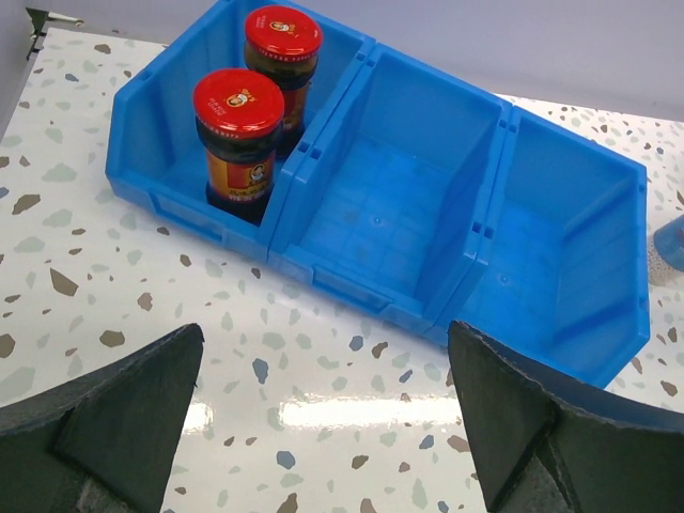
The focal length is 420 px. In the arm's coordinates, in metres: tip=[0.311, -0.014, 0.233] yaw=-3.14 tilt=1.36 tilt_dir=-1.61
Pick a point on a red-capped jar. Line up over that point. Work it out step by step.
Red-capped jar: at (238, 104)
Where the gripper would land: (280, 422)
Gap right in the picture ≈ -0.055 m
Gap up in the picture ≈ 0.196 m
Picture right, in the arm's axes = (cos(yaw), sin(yaw)) = (cos(-3.14), sin(-3.14)) = (-1.000, -0.002)
Picture up, in the arm's axes = (-sin(yaw), cos(yaw)) = (0.002, -1.000)
Move = gap right * picture right + gap up * picture up = -0.055 * (-1.000, -0.002) + 0.196 * (0.002, -1.000) = (0.055, -0.196) m
New position = tip + move = (0.311, -0.014) + (0.055, -0.196) = (0.366, -0.210) m
Length of the move = sqrt(0.055^2 + (-0.196)^2) = 0.204 m
Lined up before the move (within 0.02 m)? 0.204 >= 0.02, so no
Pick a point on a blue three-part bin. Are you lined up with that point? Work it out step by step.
Blue three-part bin: at (431, 203)
Where the gripper would land: (280, 422)
Gap right in the picture ≈ 0.152 m
Gap up in the picture ≈ 0.239 m
Picture right, in the arm's axes = (cos(yaw), sin(yaw)) = (cos(-3.14), sin(-3.14)) = (-1.000, -0.002)
Picture up, in the arm's axes = (-sin(yaw), cos(yaw)) = (0.002, -1.000)
Move = gap right * picture right + gap up * picture up = 0.152 * (-1.000, -0.002) + 0.239 * (0.002, -1.000) = (-0.152, -0.239) m
New position = tip + move = (0.311, -0.014) + (-0.152, -0.239) = (0.159, -0.253) m
Length of the move = sqrt((-0.152)^2 + (-0.239)^2) = 0.283 m
Lined up (within 0.02 m)? 0.283 >= 0.02, so no
